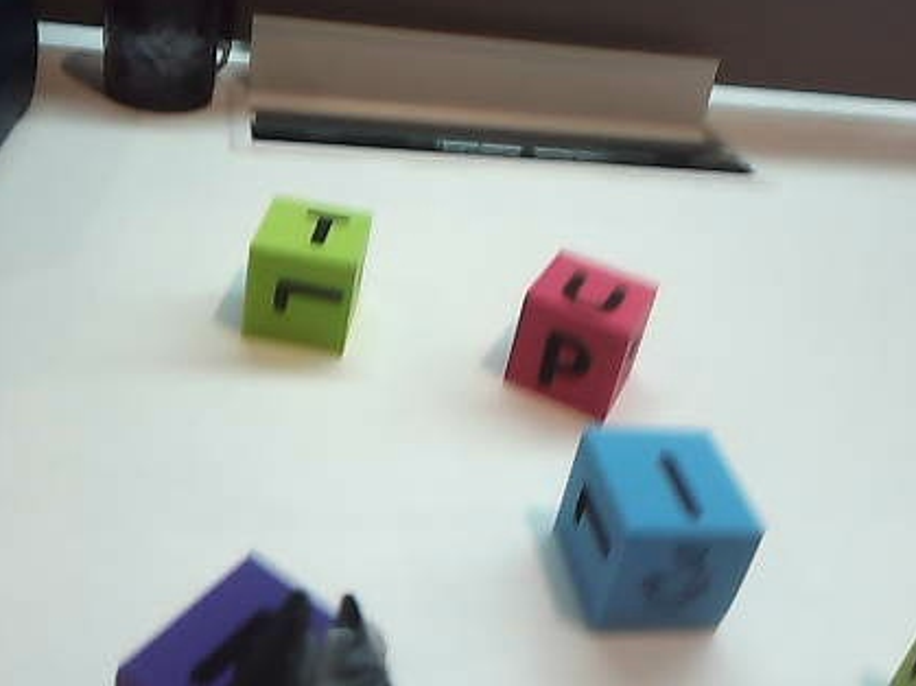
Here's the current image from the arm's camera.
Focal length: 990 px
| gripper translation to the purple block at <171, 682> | left: 5.3 centimeters; down: 14.1 centimeters; forward: 10.0 centimeters |
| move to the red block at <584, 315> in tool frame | right: 8.0 centimeters; down: 16.3 centimeters; forward: 30.1 centimeters |
